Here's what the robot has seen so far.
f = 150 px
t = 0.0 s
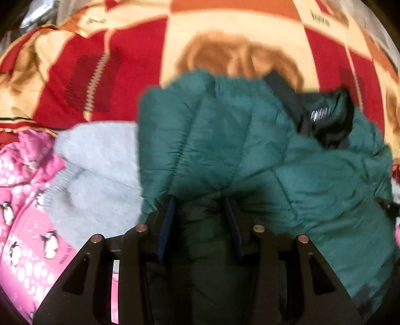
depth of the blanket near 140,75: 210 mm
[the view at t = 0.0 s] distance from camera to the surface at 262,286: 40 mm
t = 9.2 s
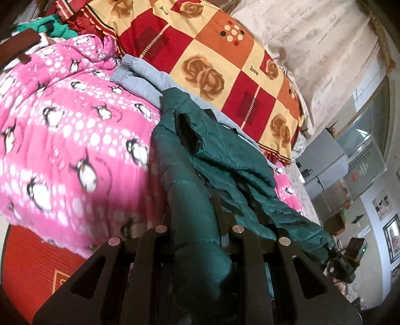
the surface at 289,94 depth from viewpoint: 735 mm
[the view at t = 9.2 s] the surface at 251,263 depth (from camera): 54 mm
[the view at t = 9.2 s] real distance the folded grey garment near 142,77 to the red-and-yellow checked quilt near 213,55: 331 mm
